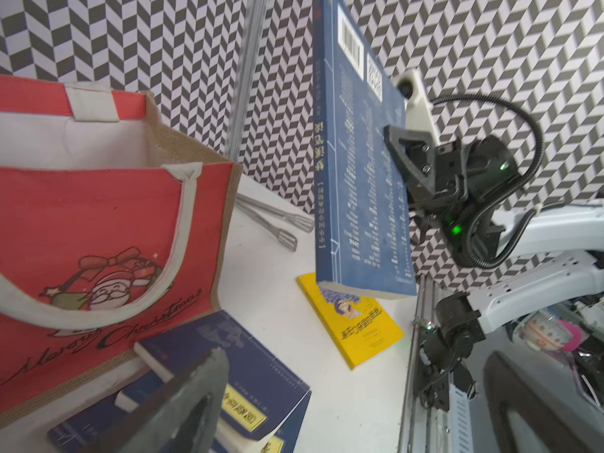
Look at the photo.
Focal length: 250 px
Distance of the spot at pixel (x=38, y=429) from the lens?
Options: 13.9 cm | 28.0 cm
28.0 cm
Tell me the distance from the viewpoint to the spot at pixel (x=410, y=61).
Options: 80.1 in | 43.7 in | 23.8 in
23.8 in
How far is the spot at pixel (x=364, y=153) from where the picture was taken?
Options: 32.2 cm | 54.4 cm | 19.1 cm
19.1 cm
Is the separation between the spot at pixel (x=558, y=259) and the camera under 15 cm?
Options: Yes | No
No
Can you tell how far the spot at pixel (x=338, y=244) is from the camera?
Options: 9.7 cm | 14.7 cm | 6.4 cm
14.7 cm
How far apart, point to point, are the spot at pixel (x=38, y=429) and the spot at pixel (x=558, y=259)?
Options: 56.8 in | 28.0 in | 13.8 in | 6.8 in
28.0 in
